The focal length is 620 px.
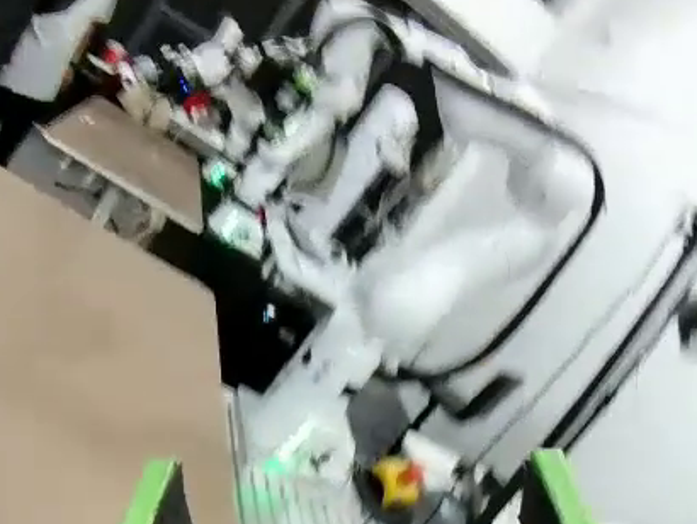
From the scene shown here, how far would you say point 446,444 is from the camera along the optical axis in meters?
3.581

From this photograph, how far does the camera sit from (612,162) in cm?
358.0

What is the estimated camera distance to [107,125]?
2356mm

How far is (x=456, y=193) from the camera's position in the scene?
16.608ft

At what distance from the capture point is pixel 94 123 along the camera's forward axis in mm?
2219

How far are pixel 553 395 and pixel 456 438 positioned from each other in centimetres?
70.1

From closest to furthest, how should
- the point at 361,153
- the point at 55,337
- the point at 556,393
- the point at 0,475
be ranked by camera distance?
1. the point at 0,475
2. the point at 55,337
3. the point at 556,393
4. the point at 361,153

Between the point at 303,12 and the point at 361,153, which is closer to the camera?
the point at 361,153

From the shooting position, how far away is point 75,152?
1766mm

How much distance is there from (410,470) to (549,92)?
13.535 ft

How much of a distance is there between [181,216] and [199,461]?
4.662 feet

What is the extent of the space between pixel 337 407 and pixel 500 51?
4567mm

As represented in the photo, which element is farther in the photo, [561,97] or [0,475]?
[561,97]

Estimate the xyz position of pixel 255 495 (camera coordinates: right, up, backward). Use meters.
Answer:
(-0.145, -0.360, -0.899)

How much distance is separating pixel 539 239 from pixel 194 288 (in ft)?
1.989

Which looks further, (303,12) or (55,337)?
(303,12)

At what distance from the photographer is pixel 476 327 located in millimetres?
3973

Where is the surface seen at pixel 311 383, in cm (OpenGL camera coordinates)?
(-6.1, -20.1, -100.6)

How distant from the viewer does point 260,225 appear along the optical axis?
2167mm

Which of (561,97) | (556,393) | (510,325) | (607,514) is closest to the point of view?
(510,325)

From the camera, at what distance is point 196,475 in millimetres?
612

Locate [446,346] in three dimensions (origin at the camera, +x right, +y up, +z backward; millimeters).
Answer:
(669, -573, -4150)

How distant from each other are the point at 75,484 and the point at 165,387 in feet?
0.831
